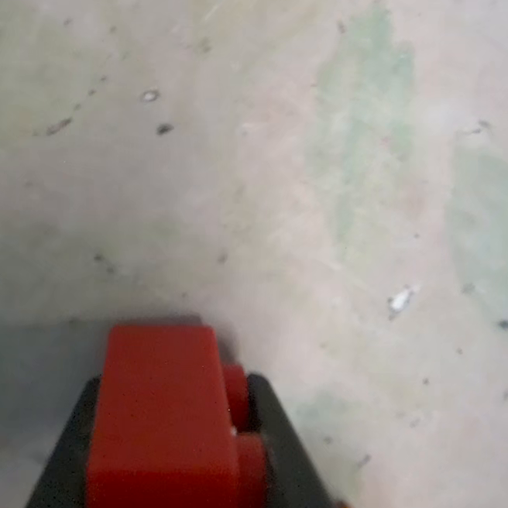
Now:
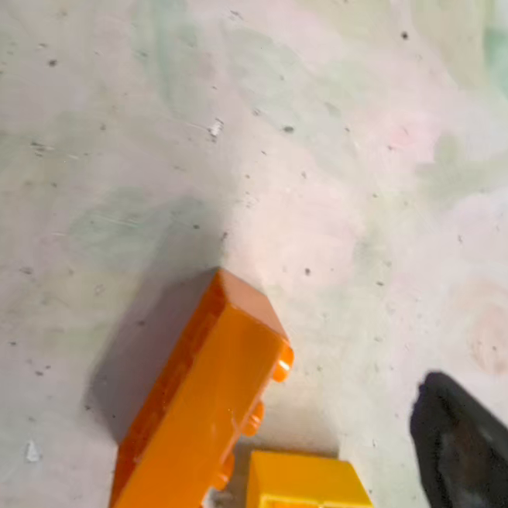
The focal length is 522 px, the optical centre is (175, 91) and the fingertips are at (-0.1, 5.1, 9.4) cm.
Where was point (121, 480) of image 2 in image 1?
out of view
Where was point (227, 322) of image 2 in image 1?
out of view
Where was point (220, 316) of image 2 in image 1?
out of view
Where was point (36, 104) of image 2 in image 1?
[117, 193]
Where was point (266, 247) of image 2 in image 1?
[420, 486]
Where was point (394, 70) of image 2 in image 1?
out of view
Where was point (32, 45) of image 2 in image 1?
[136, 88]
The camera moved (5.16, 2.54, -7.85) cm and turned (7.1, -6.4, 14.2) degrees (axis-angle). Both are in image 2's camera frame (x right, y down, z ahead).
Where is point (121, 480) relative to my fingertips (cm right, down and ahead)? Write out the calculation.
In image 1: out of view, so can't triangulate
Depth by eye ≈ 14.5 cm
Right of the camera ≈ -1.5 cm
Down from the camera ≈ 10.0 cm
From the fingertips = (right, down, depth) − fingertips = (-1.5, 10.0, 14.5) − (-0.1, 5.1, 9.4) = (-1.4, 4.9, 5.1) cm
Between the fingers? no
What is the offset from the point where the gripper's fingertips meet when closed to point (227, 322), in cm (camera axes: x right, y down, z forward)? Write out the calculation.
In image 1: out of view, so can't triangulate
Depth by eye ≈ 13.6 cm
Right of the camera ≈ 1.4 cm
Down from the camera ≈ 5.6 cm
From the fingertips = (right, down, depth) − fingertips = (1.4, 5.6, 13.6) − (-0.1, 5.1, 9.4) = (1.5, 0.5, 4.2) cm
Between the fingers? no
